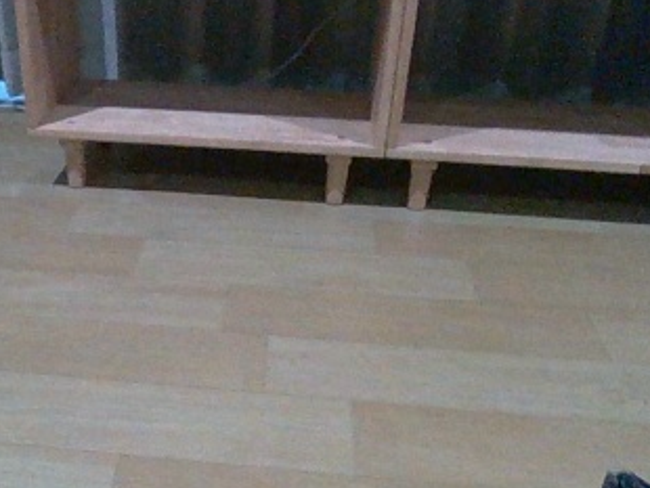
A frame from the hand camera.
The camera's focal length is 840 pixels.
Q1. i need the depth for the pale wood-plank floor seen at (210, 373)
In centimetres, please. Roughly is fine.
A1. Looks like 97 centimetres.

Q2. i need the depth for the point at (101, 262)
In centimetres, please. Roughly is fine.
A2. Looks like 119 centimetres.

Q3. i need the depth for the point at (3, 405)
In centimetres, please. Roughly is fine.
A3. Looks like 88 centimetres.

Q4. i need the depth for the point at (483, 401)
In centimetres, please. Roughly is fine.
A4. Looks like 99 centimetres.

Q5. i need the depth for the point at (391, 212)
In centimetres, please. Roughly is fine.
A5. Looks like 144 centimetres.

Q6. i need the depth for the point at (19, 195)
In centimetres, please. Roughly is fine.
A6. Looks like 138 centimetres.

